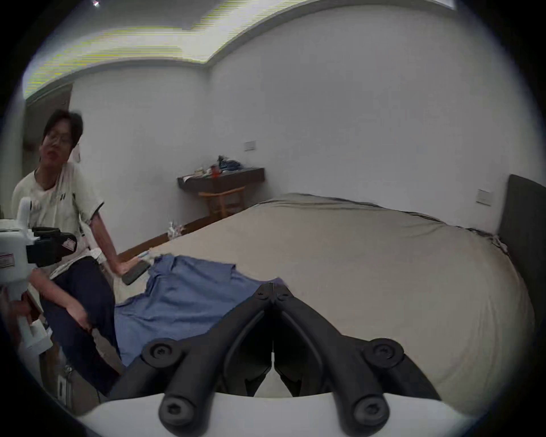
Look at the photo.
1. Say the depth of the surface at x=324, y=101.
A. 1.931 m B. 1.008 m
B. 1.008 m
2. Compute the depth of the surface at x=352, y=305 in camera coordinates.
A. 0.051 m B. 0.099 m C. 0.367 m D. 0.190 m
C. 0.367 m
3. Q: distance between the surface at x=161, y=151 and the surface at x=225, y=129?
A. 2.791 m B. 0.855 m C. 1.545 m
B. 0.855 m
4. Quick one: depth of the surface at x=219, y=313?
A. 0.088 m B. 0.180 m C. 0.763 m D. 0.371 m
D. 0.371 m
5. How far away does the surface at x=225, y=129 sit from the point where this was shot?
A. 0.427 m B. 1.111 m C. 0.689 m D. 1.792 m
D. 1.792 m
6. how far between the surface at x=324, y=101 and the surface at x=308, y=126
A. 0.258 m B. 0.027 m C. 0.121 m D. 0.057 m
A. 0.258 m
